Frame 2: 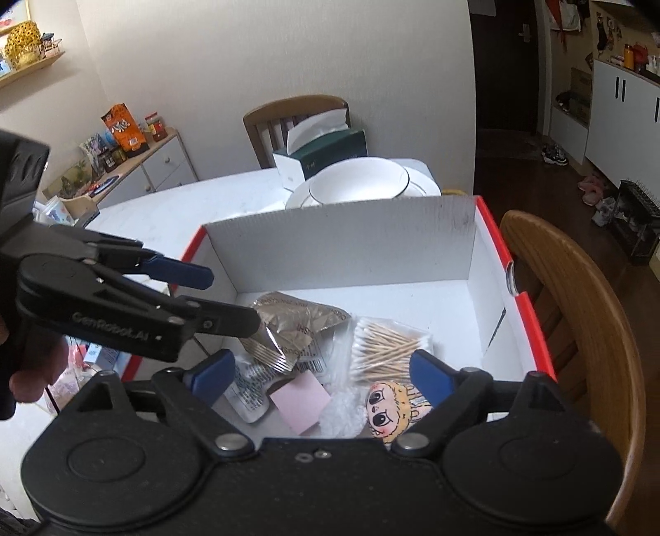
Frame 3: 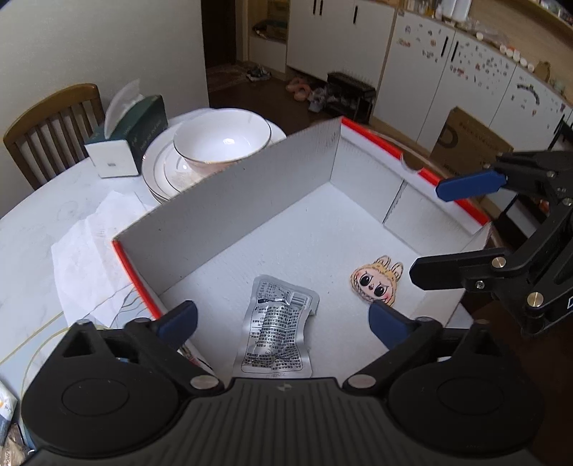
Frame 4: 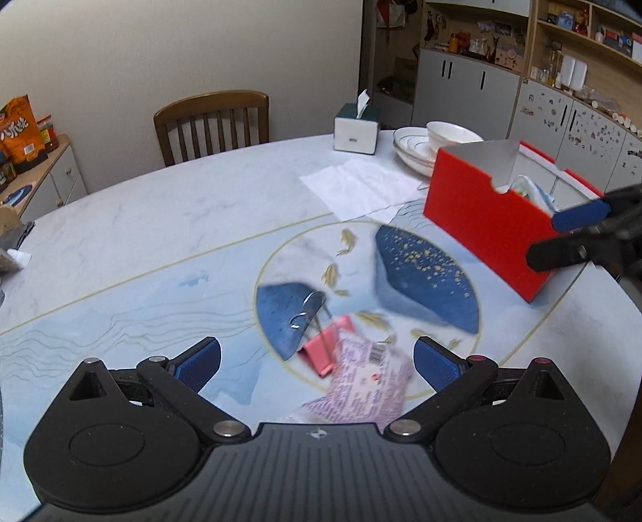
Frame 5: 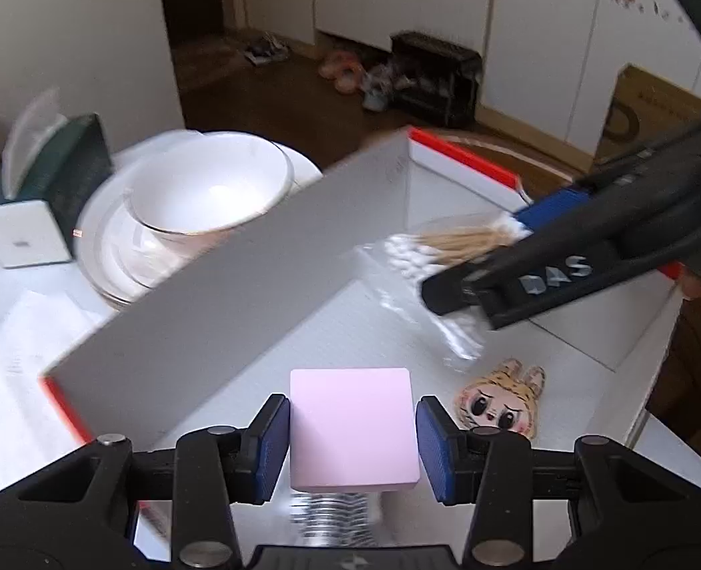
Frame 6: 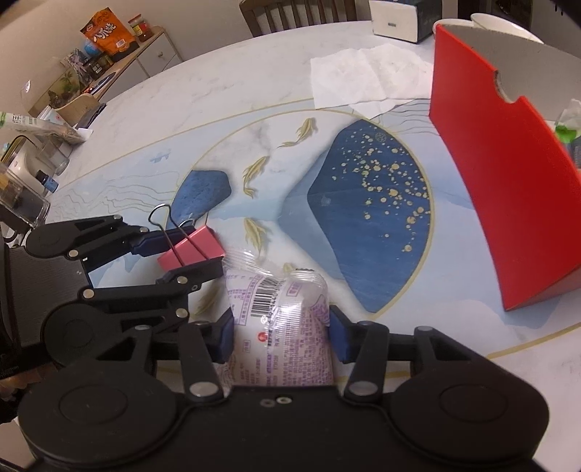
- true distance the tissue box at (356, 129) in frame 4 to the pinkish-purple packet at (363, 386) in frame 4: 500 mm
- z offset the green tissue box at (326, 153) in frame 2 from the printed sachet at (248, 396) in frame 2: 211 mm
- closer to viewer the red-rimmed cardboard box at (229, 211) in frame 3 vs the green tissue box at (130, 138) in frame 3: the red-rimmed cardboard box
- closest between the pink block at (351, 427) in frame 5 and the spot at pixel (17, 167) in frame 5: the pink block at (351, 427) in frame 5
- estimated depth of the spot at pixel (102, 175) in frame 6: 354 mm
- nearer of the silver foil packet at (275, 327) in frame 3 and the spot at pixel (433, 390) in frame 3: the spot at pixel (433, 390) in frame 3
